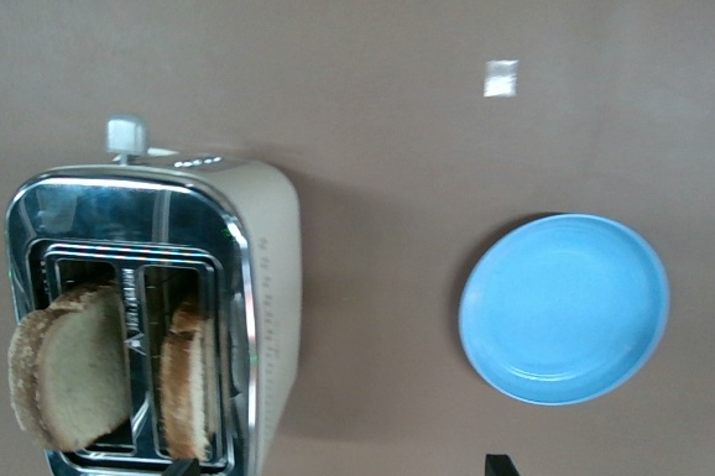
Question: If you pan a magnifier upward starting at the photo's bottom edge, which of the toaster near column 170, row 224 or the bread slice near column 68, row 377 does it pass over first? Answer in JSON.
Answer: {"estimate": "the bread slice"}

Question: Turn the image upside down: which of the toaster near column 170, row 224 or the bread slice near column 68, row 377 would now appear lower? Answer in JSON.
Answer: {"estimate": "the toaster"}

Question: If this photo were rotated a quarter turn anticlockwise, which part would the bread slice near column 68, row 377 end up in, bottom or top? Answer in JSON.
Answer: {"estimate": "bottom"}

